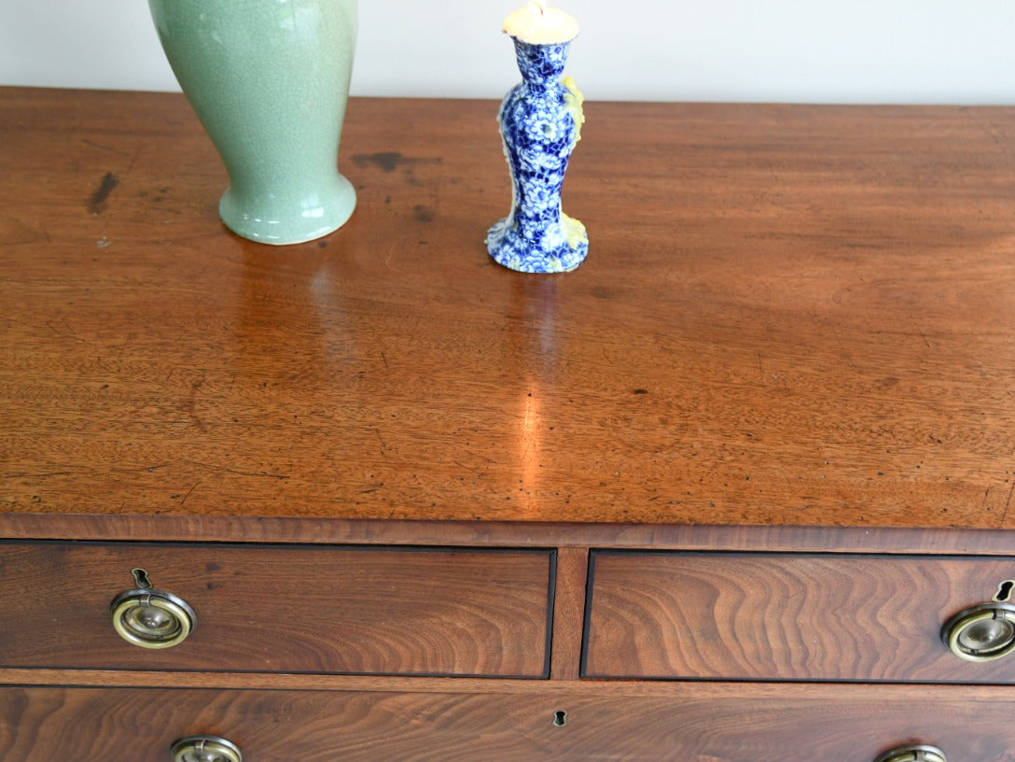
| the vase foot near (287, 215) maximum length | 10 centimeters. |
